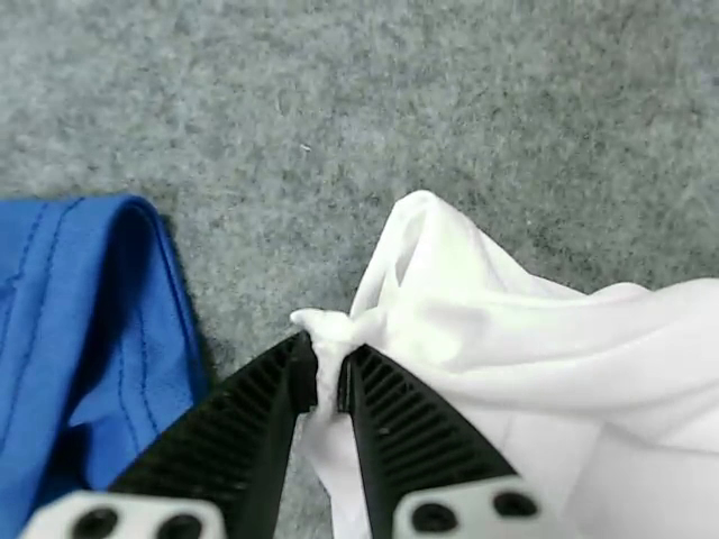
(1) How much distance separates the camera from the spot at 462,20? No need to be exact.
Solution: Around 14 cm.
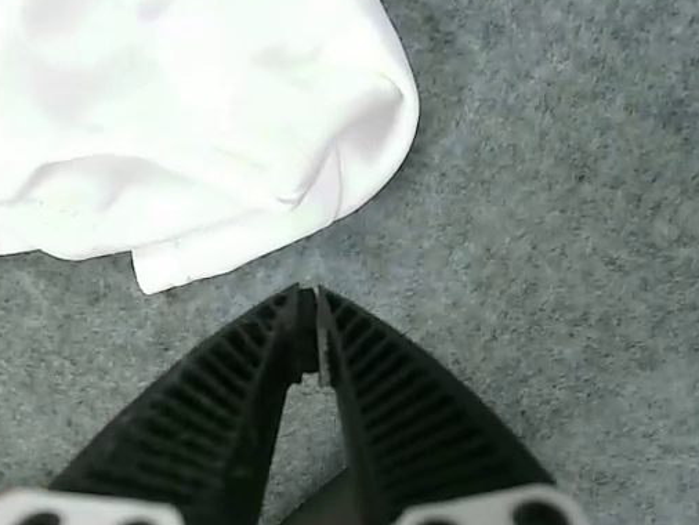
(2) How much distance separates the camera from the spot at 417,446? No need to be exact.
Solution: Around 9 cm.
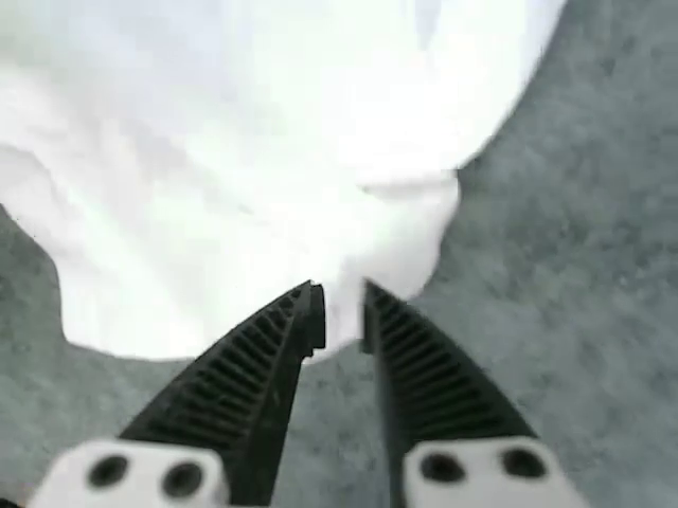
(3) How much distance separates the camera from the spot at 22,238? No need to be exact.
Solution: Around 18 cm.
